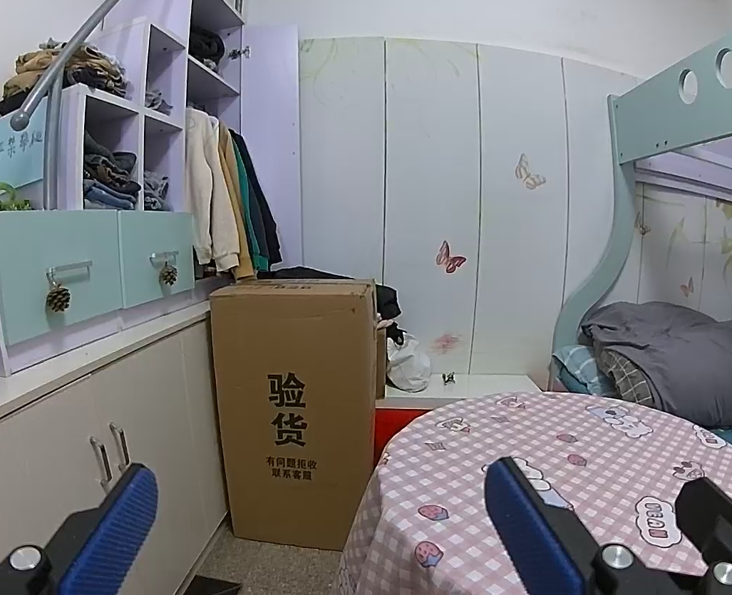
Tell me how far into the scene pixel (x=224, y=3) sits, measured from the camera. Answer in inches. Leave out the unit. 54.7
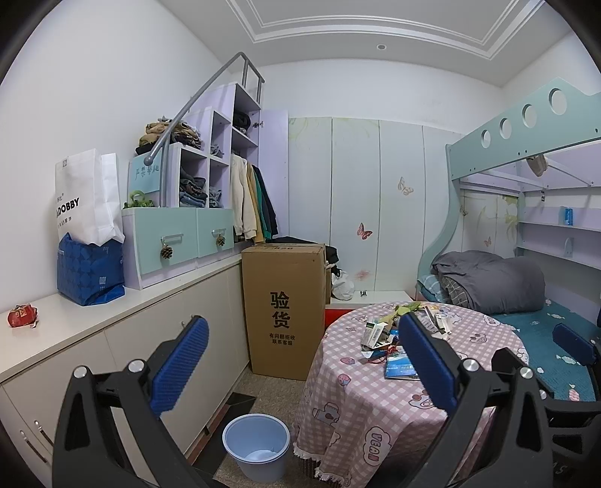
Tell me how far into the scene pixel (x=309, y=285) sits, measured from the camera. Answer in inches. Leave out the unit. 47.6
